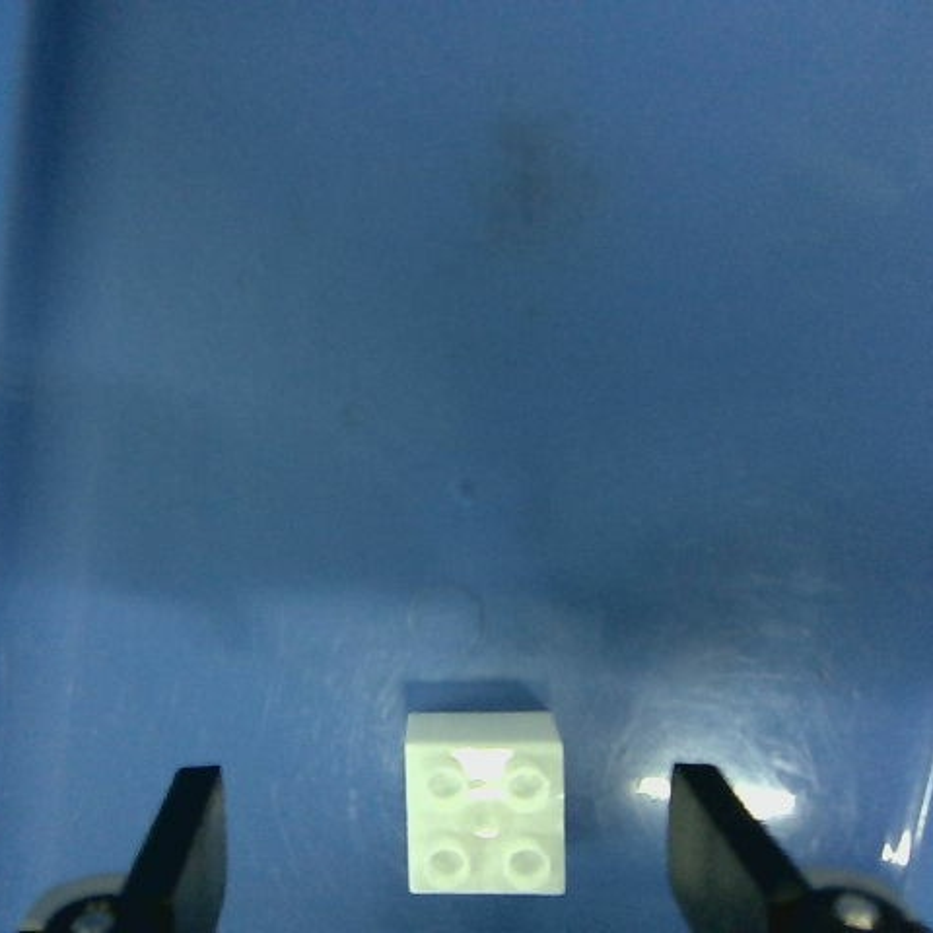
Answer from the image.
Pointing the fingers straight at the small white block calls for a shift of 0.3 inches to the right and 0.6 inches down.
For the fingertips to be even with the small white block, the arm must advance 1.0 inches.
